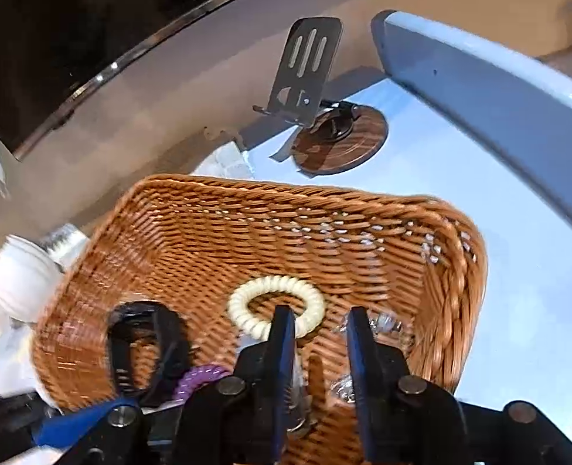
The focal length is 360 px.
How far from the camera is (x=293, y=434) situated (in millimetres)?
160

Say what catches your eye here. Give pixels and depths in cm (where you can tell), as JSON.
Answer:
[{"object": "black band", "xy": [146, 345]}, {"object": "purple spiral tie", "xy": [199, 377]}, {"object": "metal phone stand", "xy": [307, 70], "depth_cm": 26.6}, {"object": "cream spiral hair tie", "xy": [275, 292]}, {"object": "round wooden disc", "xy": [340, 143], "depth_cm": 30.7}, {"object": "woven brown basket", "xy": [205, 222], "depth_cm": 27.2}]

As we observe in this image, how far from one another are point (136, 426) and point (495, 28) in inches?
22.04

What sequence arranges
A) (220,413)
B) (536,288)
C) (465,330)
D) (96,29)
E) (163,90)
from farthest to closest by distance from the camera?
(163,90) > (96,29) > (536,288) > (465,330) > (220,413)

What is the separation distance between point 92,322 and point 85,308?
0.045ft

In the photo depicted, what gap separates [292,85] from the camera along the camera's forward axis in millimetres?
279

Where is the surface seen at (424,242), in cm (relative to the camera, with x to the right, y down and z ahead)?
(6.4, 0.5, 15.9)

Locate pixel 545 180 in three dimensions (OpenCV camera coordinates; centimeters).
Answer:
(16.8, -3.4, 18.9)

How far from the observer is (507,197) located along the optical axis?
0.686 feet

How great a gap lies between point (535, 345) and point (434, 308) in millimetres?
68

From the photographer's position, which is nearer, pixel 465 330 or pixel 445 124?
pixel 465 330

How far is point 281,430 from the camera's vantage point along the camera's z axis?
74 mm

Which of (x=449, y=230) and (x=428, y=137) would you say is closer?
(x=449, y=230)

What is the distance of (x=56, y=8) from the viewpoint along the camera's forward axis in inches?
7.66

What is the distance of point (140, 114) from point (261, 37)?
0.16 m

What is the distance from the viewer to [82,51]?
225 mm

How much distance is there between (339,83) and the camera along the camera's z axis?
39.6cm

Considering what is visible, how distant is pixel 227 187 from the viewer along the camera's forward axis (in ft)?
0.78
